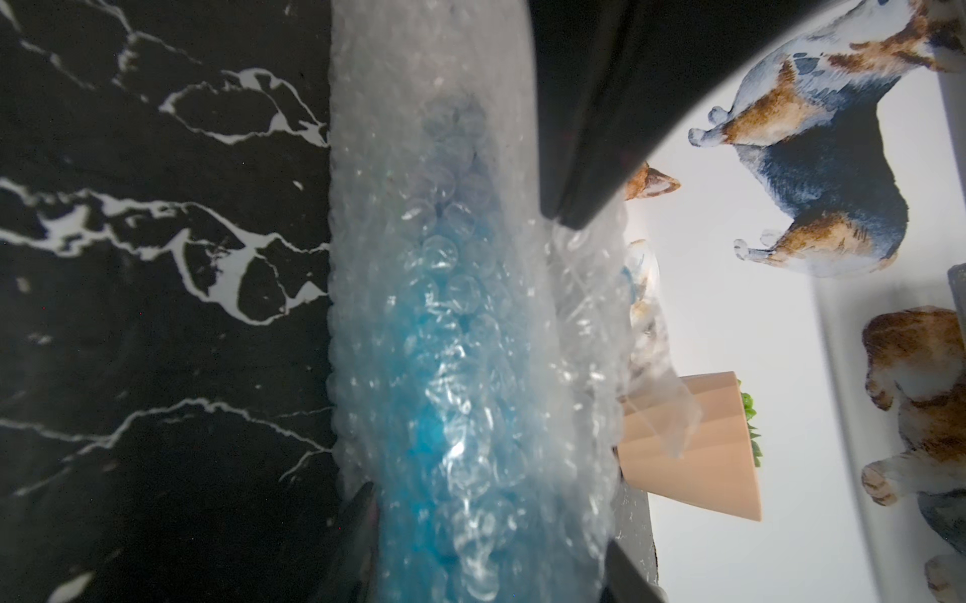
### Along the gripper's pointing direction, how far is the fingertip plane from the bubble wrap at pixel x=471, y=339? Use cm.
~1.1 centimeters.

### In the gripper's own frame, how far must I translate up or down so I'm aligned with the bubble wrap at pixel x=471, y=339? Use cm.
Up: 4.2 centimeters.

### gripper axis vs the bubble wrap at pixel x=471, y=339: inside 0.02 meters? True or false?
False.

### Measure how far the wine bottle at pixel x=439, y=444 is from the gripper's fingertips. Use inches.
~1.1 inches.

